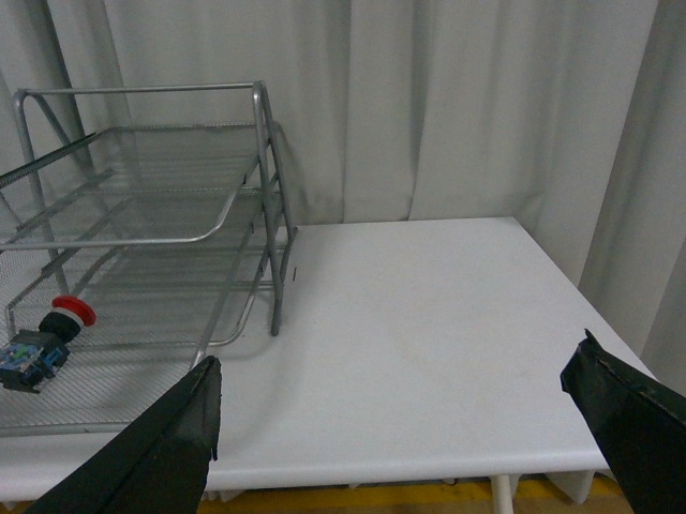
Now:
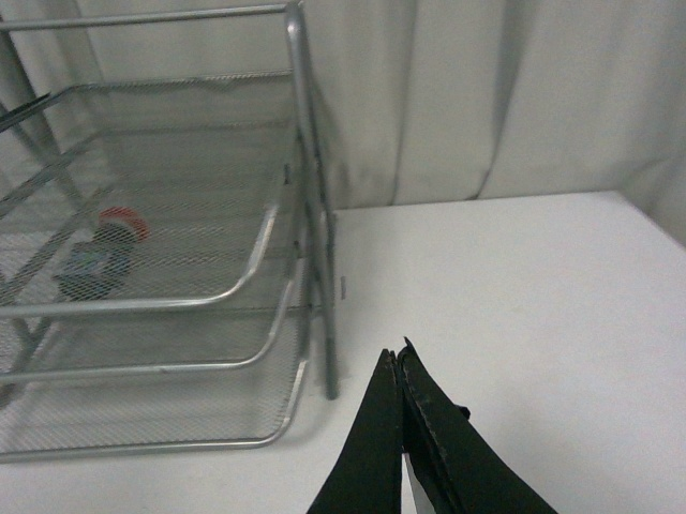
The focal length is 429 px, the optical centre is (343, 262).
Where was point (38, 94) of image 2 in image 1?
[86, 134]
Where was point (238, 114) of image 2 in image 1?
[226, 151]
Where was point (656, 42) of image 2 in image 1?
[517, 111]
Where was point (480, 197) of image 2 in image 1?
[409, 219]
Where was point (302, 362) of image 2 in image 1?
[253, 297]
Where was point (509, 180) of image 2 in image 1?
[428, 205]
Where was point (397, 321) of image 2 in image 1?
[328, 295]
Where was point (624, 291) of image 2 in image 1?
[493, 279]
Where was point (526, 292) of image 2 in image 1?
[424, 279]
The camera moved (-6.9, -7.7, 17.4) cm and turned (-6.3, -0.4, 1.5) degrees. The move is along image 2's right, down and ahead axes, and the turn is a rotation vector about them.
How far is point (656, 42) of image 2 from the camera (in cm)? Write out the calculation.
Same point in image 1: (517, 111)
Lens distortion: small
Without the rotation = (517, 111) rotated by (6.3, 0.4, -1.5) degrees = (524, 50)
Parallax in x = 524 − 656 = -132 px
Pixels from centre = 524 − 343 = 181 px
Depth = (focal length × move right − pixels from centre × move ahead) / parallax = (429 × (-6.9) − 181 × 17.4) / (-132) = (-2960.1 − 3149.4) / (-132) = -6109.5 / (-132) = 46.3 cm
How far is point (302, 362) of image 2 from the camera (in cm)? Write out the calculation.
Same point in image 1: (253, 297)
Lens distortion: small
Without the rotation = (253, 297) rotated by (6.3, 0.4, -1.5) degrees = (257, 252)
Parallax in y = 252 − 362 = -110 px
Pixels from centre = 252 − 262 = -10 px
Depth = (focal length × move down − pixels from centre × move ahead) / parallax = (429 × (-7.7) − (-10) × 17.4) / (-110) = (-3303.3 − (-174)) / (-110) = -3129.3 / (-110) = 28.4 cm
